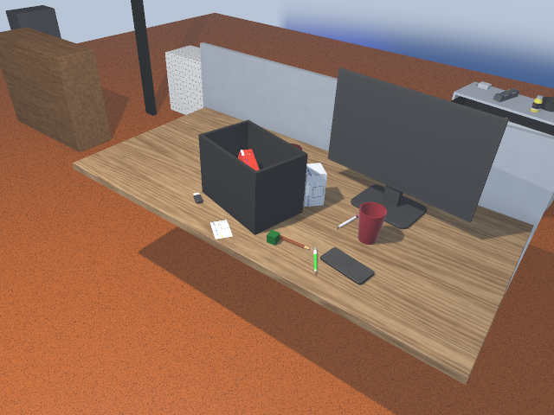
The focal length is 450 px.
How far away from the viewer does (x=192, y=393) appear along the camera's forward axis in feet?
5.561

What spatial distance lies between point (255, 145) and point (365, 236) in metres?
0.495

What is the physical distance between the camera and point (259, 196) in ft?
4.268

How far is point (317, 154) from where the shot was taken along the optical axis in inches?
71.46

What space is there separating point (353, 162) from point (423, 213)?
0.956 ft

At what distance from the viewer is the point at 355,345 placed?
1909mm

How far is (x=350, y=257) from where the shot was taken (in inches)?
50.96

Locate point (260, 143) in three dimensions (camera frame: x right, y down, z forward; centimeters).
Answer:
(-5.4, -21.8, 150.8)

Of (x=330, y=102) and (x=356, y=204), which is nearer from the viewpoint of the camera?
(x=356, y=204)

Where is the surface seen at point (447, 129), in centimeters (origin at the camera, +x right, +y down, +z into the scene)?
(48.3, -22.2, 126.6)

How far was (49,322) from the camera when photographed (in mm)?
1939

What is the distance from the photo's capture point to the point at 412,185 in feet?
4.665

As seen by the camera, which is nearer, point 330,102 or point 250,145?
point 250,145

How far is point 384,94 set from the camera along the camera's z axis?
1.357 metres

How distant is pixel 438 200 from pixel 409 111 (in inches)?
11.39

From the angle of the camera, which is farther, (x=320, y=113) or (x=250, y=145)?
(x=320, y=113)

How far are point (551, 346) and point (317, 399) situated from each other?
108.5cm

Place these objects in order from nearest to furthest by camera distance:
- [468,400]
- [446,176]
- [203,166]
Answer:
[446,176]
[203,166]
[468,400]

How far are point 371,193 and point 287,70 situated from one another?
61.1cm

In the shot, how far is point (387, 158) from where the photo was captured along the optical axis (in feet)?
4.743

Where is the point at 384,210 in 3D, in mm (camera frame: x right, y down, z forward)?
(320, 9, 1326)

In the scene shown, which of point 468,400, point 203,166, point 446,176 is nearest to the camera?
point 446,176

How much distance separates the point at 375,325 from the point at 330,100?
94.2 centimetres
